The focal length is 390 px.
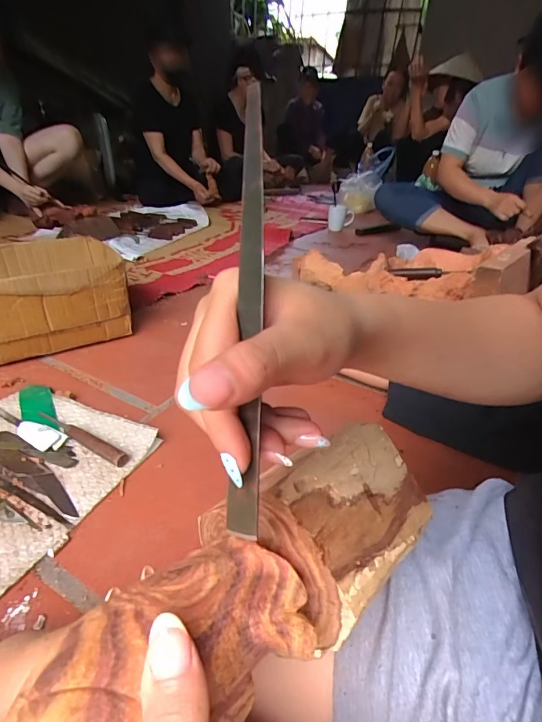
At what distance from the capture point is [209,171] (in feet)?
6.942

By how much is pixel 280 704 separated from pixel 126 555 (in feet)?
0.836

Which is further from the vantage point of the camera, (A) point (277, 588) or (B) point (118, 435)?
(B) point (118, 435)

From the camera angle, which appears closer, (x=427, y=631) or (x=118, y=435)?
(x=427, y=631)

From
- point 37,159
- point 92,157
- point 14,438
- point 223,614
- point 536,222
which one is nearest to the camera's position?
point 223,614

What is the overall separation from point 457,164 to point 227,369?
1671 millimetres

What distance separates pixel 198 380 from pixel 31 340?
71.7 cm

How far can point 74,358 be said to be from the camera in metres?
0.755

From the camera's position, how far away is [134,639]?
136mm

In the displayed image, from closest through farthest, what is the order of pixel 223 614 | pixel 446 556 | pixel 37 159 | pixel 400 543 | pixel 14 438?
1. pixel 223 614
2. pixel 400 543
3. pixel 446 556
4. pixel 14 438
5. pixel 37 159

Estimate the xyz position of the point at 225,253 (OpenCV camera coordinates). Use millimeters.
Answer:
(-167, -396, 1451)

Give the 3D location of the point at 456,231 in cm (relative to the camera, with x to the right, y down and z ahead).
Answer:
(70.2, -49.1, 149.1)

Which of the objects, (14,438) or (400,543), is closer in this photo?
(400,543)

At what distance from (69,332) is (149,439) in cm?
34.0

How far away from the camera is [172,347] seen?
2.734 feet

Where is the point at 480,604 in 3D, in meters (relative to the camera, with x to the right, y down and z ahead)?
(0.129, 0.151, 0.243)

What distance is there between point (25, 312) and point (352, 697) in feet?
2.361

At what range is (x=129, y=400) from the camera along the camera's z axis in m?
0.658

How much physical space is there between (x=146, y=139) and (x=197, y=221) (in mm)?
696

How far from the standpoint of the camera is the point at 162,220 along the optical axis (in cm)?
178.2

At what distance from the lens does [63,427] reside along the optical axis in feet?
1.869

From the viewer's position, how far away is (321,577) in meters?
0.184

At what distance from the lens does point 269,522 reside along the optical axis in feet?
0.640
